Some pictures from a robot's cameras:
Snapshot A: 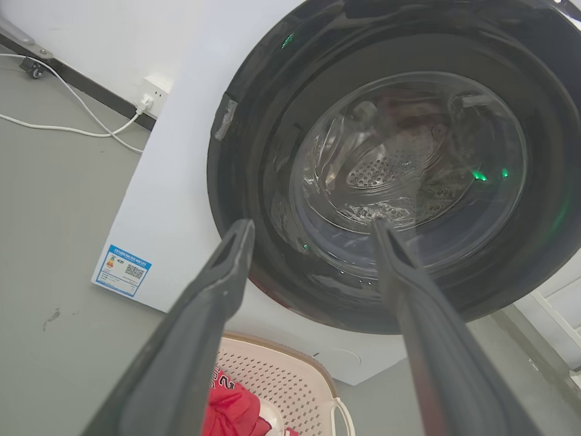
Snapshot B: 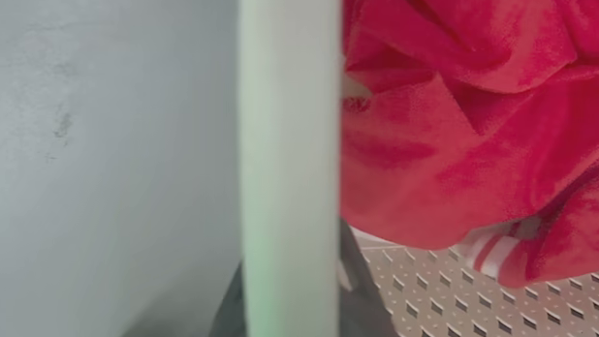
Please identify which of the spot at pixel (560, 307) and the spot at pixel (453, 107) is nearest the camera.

the spot at pixel (453, 107)

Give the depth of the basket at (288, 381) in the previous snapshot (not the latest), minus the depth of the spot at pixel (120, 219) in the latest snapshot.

201 mm

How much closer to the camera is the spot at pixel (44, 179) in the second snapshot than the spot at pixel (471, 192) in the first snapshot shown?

70 mm

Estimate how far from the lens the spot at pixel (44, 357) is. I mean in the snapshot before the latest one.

481 mm

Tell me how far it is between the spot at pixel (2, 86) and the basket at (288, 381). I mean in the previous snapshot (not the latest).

1051 mm

